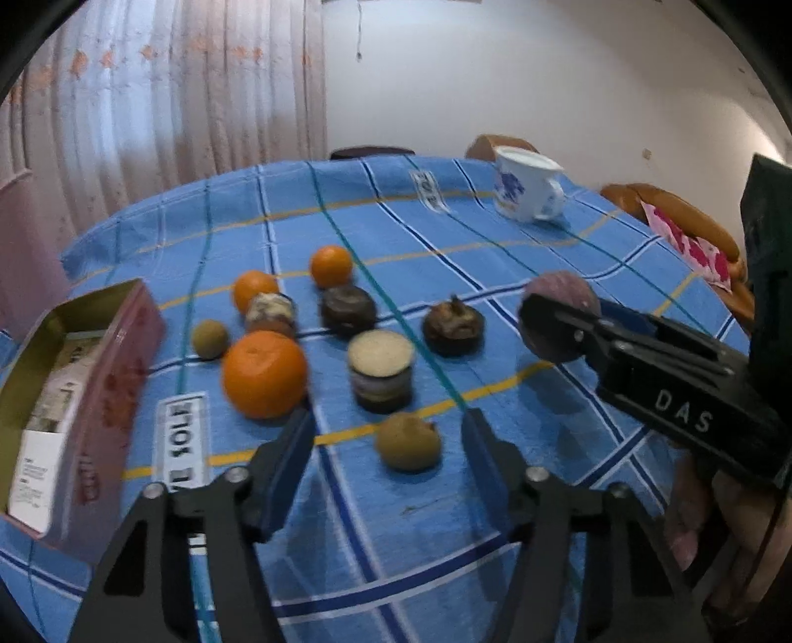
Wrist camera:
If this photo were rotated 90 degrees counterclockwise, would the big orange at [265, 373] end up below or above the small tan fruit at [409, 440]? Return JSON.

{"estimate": "below"}

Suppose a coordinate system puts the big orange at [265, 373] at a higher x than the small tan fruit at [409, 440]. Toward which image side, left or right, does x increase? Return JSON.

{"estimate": "left"}

